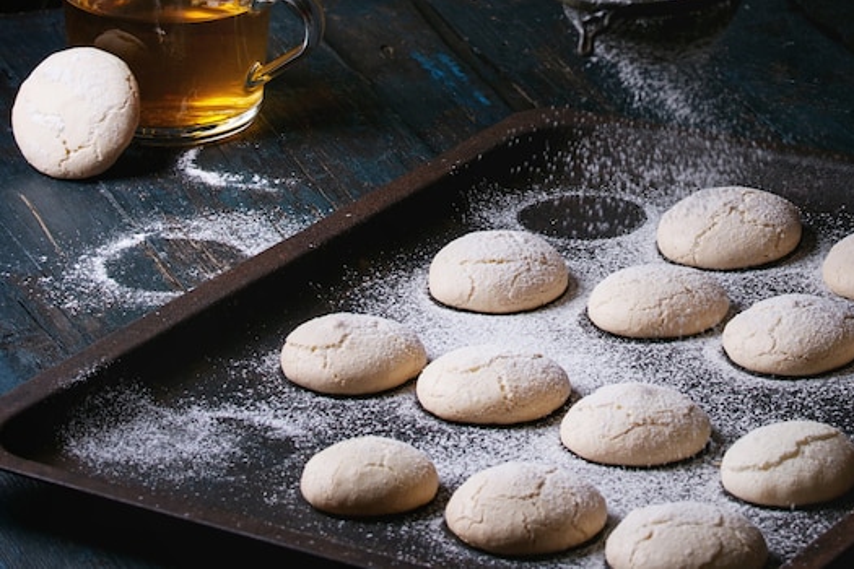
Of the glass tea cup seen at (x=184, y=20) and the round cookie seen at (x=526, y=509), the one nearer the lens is the round cookie.
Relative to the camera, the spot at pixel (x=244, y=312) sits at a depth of 35.0 inches.
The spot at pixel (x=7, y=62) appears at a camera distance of 44.0 inches.
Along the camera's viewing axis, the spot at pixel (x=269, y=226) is 38.5 inches out.
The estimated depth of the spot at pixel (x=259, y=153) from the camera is 40.9 inches.
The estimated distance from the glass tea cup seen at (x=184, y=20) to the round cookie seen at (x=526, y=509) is 12.5 inches.
